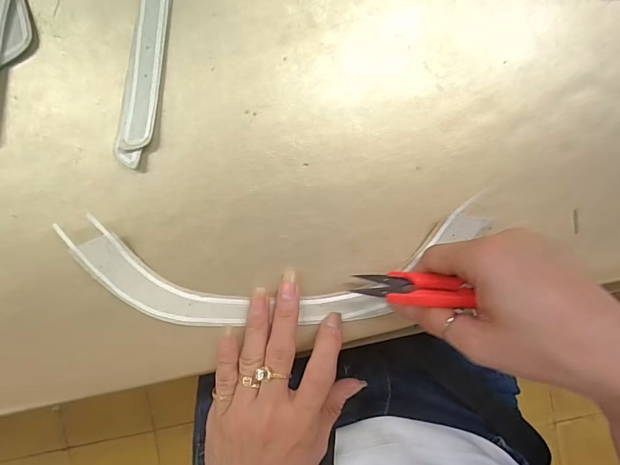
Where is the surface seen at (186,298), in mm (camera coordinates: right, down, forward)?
(-79, 42, 264)

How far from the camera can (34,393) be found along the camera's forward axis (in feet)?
0.834

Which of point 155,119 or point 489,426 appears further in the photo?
point 489,426

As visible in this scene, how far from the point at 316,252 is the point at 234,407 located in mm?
110

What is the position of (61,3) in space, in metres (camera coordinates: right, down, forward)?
(-0.149, -0.137, 0.248)

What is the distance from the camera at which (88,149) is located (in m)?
0.255

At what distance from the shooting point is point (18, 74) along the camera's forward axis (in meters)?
0.249

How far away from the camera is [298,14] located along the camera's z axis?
0.859 feet

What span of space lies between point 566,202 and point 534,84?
0.270 feet

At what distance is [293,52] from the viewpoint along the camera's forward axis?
26.3 cm

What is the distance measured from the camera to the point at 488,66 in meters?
0.274

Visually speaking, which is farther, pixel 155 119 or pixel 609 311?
pixel 155 119

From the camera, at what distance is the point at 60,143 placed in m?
0.253

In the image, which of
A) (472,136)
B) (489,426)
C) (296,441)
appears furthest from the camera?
(489,426)

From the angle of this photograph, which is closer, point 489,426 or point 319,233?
point 319,233

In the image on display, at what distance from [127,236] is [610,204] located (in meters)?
0.321

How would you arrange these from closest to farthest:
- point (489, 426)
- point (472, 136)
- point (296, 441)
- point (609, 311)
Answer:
1. point (609, 311)
2. point (296, 441)
3. point (472, 136)
4. point (489, 426)

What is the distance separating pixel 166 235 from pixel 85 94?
9.8 cm

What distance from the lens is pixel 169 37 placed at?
0.834 ft

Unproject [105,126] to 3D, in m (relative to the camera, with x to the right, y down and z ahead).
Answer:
(-0.125, -0.065, 0.254)

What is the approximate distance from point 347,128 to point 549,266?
0.141 metres

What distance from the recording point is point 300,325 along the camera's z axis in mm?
273

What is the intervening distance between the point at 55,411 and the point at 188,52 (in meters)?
1.002
